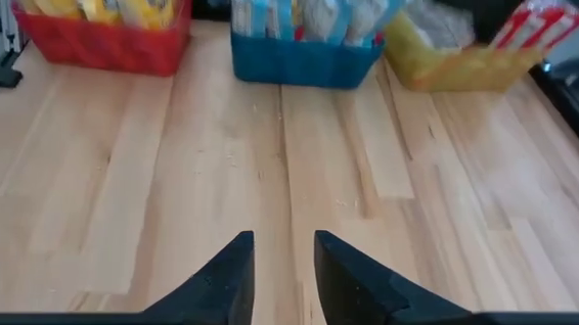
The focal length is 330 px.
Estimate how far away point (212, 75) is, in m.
0.431
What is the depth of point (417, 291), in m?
0.066
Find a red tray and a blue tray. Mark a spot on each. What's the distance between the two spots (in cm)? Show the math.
Red tray: at (99, 46), depth: about 38.6 cm
Blue tray: at (305, 59), depth: about 39.5 cm
Offset across the image: about 24.2 cm
Depth offset = 39.5 - 38.6 = 0.9 cm
Distance = sqrt(offset across the image^2 + depth offset^2) = sqrt(24.2^2 + 0.9^2) = 24.2 cm
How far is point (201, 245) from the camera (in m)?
0.297
